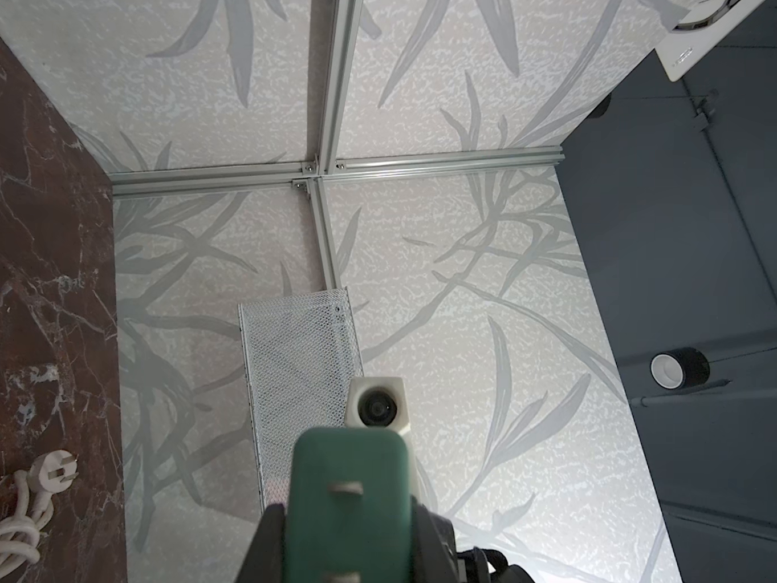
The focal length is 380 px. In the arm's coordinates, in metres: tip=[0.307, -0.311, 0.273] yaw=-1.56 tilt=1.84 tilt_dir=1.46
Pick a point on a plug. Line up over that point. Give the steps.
Plug: pixel (53, 472)
Spot straight below the gripper: left of the image
Offset right in the image ≈ -0.243 m (measured parallel to the ground, though from here the point appears right of the landing spot)
Offset up in the image ≈ 0.225 m
Image right, in the arm's axes = (cos(yaw), sin(yaw)) = (cos(-1.56), sin(-1.56)) = (0.011, -1.000)
Image up, in the arm's axes = (-sin(yaw), cos(yaw)) = (1.000, 0.011)
Move = offset right × image right + offset up × image up = -0.243 × (0.011, -1.000) + 0.225 × (1.000, 0.011) = (0.222, 0.245) m
Target = tip + move = (0.307, -0.311) + (0.222, 0.245) = (0.529, -0.066) m
Distance to move = √(0.222² + 0.245²) = 0.331 m
Lined up to begin with (within 0.02 m)? 0.331 ≥ 0.02, so no
